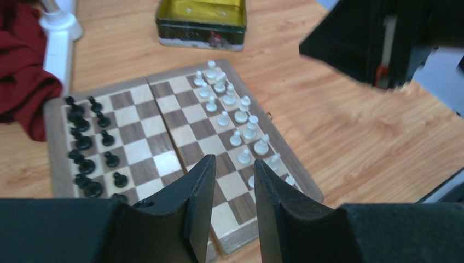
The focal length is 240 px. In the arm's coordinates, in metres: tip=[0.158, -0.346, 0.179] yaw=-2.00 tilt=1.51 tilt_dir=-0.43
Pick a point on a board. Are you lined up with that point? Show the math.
Board: at (163, 128)
Where the gripper would land if it went straight down: (220, 225)
Gap right in the image ≈ -0.087 m
Gap up in the image ≈ 0.122 m
Image right, in the arm's axes = (cos(yaw), sin(yaw)) = (cos(-2.00), sin(-2.00)) = (-0.416, -0.909)
Image up, in the arm's axes = (-sin(yaw), cos(yaw)) = (0.909, -0.416)
Move = gap right × image right + gap up × image up = -0.087 × (-0.416, -0.909) + 0.122 × (0.909, -0.416) = (0.147, 0.028) m
New position = tip + move = (0.158, -0.346) + (0.147, 0.028) = (0.305, -0.318) m
Length of the move = √(0.147² + 0.028²) = 0.150 m
Lined up (within 0.02 m)? 0.150 ≥ 0.02, so no
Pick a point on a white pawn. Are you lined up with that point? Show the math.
White pawn: at (212, 107)
Where the gripper would land if it went straight down: (220, 225)
Gap right in the image ≈ -0.024 m
Gap up in the image ≈ 0.165 m
Image right, in the arm's axes = (cos(yaw), sin(yaw)) = (cos(-2.00), sin(-2.00)) = (-0.416, -0.909)
Image up, in the arm's axes = (-sin(yaw), cos(yaw)) = (0.909, -0.416)
Move = gap right × image right + gap up × image up = -0.024 × (-0.416, -0.909) + 0.165 × (0.909, -0.416) = (0.160, -0.047) m
New position = tip + move = (0.158, -0.346) + (0.160, -0.047) = (0.318, -0.393) m
Length of the move = √(0.160² + (-0.047)²) = 0.167 m
Lined up (within 0.02 m)? 0.167 ≥ 0.02, so no
